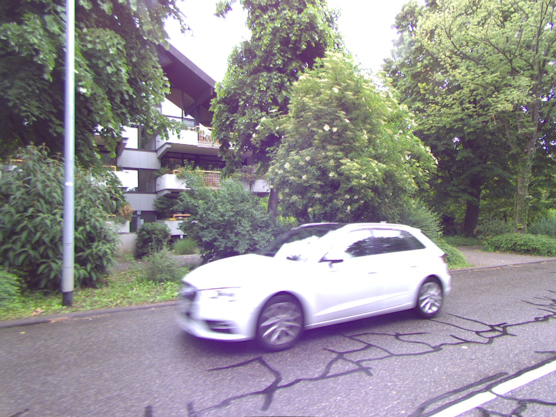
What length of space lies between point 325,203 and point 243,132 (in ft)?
20.0

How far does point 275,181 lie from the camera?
9.13 meters

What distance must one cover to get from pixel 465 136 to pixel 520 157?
16.9 ft

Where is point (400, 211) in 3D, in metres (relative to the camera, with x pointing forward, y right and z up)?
(10.72, 3.88, -0.09)

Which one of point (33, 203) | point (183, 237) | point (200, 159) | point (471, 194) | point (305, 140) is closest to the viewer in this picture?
point (33, 203)

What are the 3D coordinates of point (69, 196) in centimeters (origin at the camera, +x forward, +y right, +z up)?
(593, -356, 19)

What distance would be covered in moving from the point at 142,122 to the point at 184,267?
19.8 ft

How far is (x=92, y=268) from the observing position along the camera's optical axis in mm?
7048

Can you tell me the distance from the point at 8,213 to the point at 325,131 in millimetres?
6843

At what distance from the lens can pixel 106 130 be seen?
41.4 ft

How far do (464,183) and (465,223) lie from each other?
14.4ft

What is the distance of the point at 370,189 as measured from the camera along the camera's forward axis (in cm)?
819

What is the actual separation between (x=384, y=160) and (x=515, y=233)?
455 inches

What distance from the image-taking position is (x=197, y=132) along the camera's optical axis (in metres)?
22.3

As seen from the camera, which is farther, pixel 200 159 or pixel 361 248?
pixel 200 159

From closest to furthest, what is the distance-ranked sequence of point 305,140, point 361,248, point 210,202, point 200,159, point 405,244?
point 361,248, point 405,244, point 305,140, point 210,202, point 200,159

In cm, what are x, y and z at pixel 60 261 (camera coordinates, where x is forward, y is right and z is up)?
(591, -370, -87)

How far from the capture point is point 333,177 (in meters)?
8.50

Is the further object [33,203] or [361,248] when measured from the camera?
[33,203]

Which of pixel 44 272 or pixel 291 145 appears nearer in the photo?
pixel 44 272

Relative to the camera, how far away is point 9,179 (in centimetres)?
650

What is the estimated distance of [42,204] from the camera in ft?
21.0

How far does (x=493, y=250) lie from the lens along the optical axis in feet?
51.5
